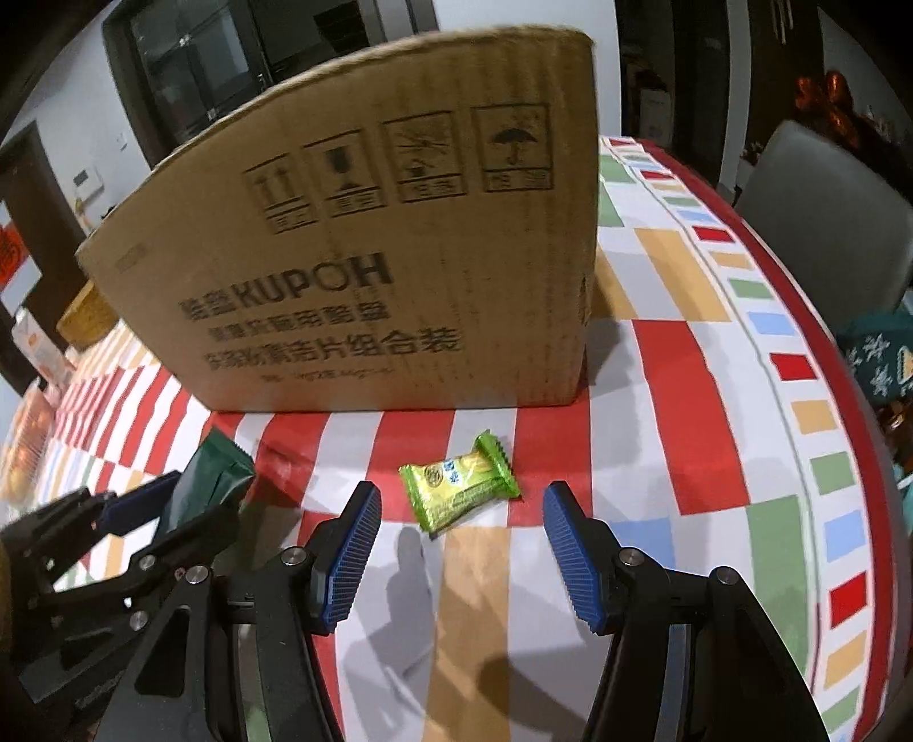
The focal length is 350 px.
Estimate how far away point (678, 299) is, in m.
0.192
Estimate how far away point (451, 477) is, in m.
0.138
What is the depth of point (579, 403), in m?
0.163
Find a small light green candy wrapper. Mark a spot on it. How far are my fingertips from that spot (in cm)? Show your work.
Where the fingertips would meet: pixel (464, 490), depth ≈ 12.9 cm
Small light green candy wrapper: pixel (460, 488), depth ≈ 13.6 cm
Forward = object depth − fingertip depth = 13.6 − 12.9 = 0.7 cm
Right of the fingertips ≈ -0.2 cm
Down from the fingertips ≈ 0.1 cm
Total distance = √(forward² + right² + down²) = √(0.7² + (-0.2)² + 0.1²) = 0.7 cm
